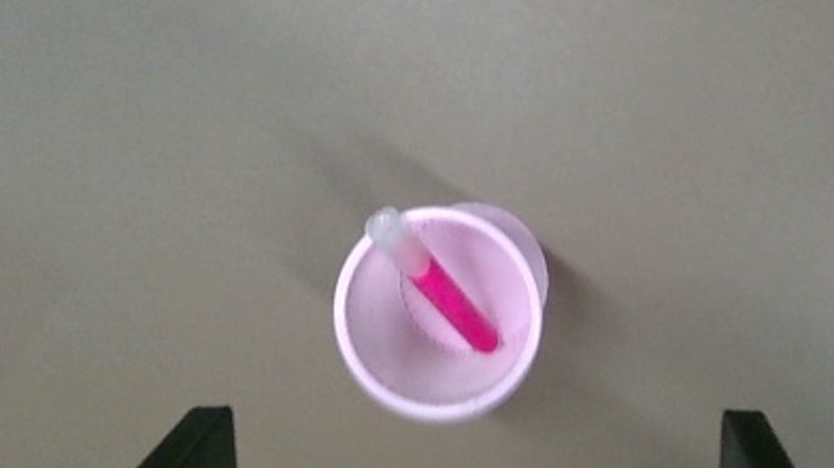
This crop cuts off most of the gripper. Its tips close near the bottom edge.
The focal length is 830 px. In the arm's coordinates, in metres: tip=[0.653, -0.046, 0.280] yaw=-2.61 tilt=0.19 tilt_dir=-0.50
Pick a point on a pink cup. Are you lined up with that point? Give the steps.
Pink cup: pixel (411, 362)
Where the gripper would land: (563, 305)
Error right in the picture ≈ -0.069 m
Error up in the picture ≈ -0.021 m
Picture right, in the arm's axes = (cos(yaw), sin(yaw)) = (cos(-2.61), sin(-2.61)) = (-0.862, -0.507)
Picture up, in the arm's axes = (-sin(yaw), cos(yaw)) = (0.507, -0.862)
Move = error right × picture right + error up × picture up = -0.069 × (-0.862, -0.507) + (-0.021) × (0.507, -0.862) = (0.049, 0.053) m
Target = tip + move = (0.653, -0.046) + (0.049, 0.053) = (0.702, 0.007) m
Distance to move = √(0.049² + 0.053²) = 0.072 m
Lined up (within 0.02 m)? 0.072 ≥ 0.02, so no
